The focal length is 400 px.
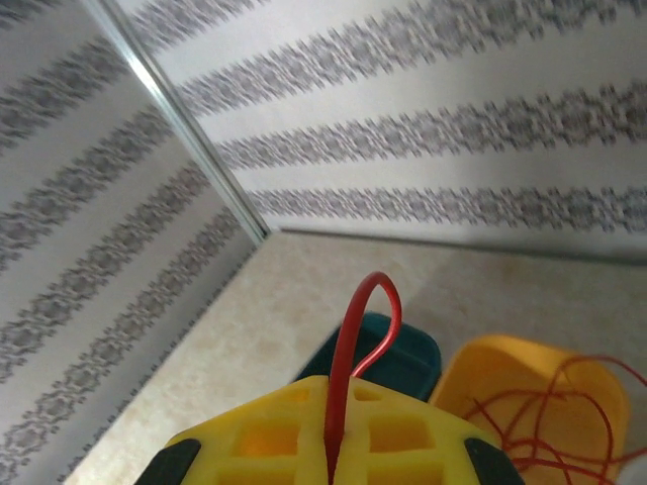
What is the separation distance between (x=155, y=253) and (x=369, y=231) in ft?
1.456

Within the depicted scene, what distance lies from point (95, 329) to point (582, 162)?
83.3 cm

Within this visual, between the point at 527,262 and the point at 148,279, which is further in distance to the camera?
the point at 148,279

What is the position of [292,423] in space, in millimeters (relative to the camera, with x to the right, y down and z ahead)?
(-6, 31, 70)

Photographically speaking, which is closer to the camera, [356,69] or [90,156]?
[356,69]

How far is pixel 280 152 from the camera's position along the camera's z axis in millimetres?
764

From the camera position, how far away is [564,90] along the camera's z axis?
429 mm

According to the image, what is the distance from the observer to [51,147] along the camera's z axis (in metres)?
0.666

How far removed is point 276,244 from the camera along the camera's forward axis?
0.917 metres

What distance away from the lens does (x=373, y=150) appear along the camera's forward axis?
2.095ft

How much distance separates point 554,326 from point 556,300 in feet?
0.138

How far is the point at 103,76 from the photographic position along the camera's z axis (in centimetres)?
71.6

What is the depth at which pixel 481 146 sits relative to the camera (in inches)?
20.91

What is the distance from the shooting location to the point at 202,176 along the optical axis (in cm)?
89.0

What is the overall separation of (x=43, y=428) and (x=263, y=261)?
50.1cm

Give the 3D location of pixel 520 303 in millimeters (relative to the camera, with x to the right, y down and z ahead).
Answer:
(267, 77, 539)
